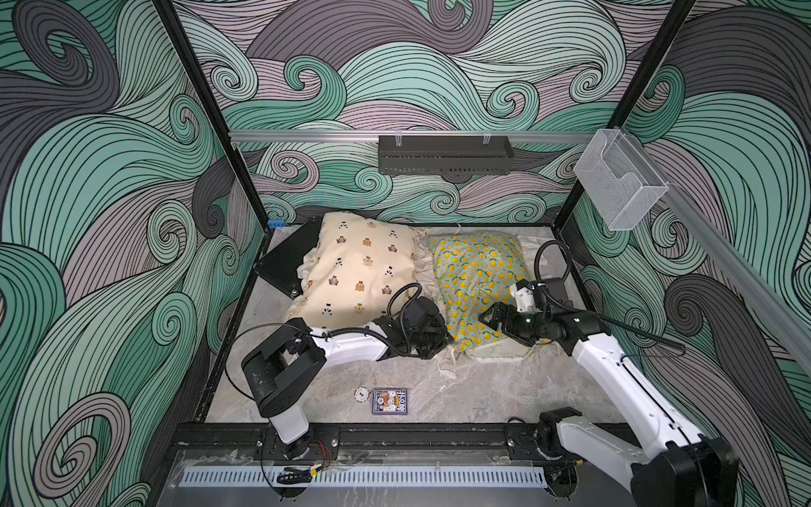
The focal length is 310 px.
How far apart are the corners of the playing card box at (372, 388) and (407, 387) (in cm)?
9.2
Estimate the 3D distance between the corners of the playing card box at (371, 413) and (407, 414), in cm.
9.2
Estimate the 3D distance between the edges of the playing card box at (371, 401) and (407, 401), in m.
0.095
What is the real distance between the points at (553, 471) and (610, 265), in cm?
63.0
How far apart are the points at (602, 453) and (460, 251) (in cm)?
61.6
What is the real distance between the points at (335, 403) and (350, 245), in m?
0.445
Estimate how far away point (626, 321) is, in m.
0.919
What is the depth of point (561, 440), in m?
0.625
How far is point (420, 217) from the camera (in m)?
1.261
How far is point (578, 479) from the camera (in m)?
0.705
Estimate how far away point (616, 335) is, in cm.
95.7
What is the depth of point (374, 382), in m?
0.848
